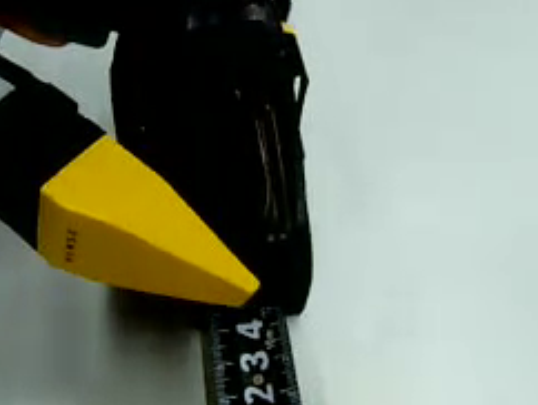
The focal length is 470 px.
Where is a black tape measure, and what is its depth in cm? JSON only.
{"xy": [254, 397], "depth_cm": 11.0}
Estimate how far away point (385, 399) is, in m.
0.130
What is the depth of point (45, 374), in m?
0.142
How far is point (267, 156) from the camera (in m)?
0.122
